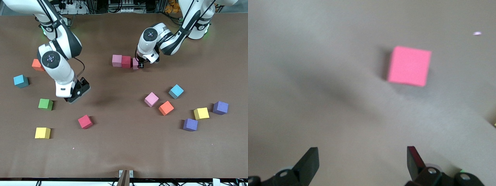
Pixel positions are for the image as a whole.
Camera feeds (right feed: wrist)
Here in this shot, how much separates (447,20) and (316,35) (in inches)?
10.42

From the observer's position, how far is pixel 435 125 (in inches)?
12.28

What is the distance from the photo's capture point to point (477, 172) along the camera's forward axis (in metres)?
0.318

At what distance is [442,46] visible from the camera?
30.2 cm

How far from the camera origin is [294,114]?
0.309 m

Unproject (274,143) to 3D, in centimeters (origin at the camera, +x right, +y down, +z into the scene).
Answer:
(-20.8, 10.5, 31.2)

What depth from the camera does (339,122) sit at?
0.311 m

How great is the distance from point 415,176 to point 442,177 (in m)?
0.024

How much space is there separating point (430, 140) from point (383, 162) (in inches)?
4.29

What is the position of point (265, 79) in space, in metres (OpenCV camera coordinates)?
(-0.220, -0.028, 0.304)

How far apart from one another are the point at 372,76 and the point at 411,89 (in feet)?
0.279

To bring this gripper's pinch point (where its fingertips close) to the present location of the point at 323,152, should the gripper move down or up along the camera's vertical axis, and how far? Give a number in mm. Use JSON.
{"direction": "down", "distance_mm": 64}

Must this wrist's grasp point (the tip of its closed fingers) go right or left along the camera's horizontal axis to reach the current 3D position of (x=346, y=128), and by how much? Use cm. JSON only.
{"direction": "left", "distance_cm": 4.4}

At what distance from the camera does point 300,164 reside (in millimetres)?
116

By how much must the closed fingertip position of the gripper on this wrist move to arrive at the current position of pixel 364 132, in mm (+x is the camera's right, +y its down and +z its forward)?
(-6, 21, 148)

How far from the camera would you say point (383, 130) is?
0.312 m

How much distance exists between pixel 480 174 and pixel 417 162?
1.001 feet

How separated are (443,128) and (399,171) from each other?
13.0cm

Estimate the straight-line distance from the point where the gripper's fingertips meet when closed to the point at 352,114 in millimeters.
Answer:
150

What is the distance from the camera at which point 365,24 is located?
0.982 feet

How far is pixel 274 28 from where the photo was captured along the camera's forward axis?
0.299 metres

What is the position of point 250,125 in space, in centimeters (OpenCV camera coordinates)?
(-25.5, 6.7, 30.9)
